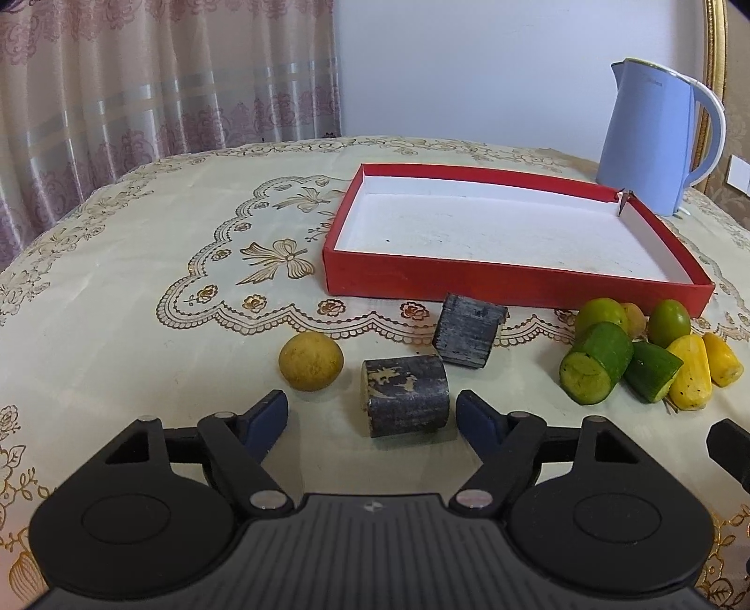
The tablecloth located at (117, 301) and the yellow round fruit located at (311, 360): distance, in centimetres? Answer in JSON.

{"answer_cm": 20.0}

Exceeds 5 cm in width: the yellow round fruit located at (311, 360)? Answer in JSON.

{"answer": false}

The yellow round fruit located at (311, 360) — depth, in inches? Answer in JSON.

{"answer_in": 6.4}

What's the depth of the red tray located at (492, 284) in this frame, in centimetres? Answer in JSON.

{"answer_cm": 21.0}

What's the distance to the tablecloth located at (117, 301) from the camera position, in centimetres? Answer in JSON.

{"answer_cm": 23.6}

